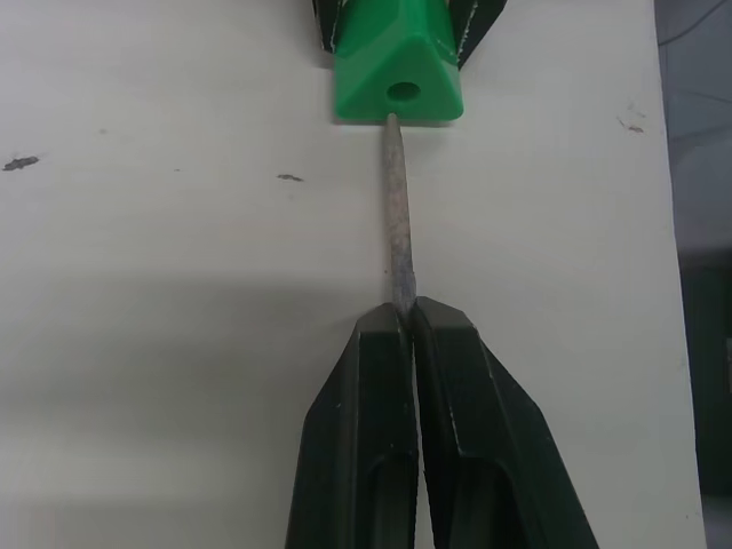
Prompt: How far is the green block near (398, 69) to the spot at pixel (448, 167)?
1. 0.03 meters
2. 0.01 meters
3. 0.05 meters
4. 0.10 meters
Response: 1

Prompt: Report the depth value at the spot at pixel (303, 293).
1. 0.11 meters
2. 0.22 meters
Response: 1

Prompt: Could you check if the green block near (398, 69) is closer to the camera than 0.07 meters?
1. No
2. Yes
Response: 1

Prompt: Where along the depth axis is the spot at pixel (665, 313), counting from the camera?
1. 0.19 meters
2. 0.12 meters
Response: 2

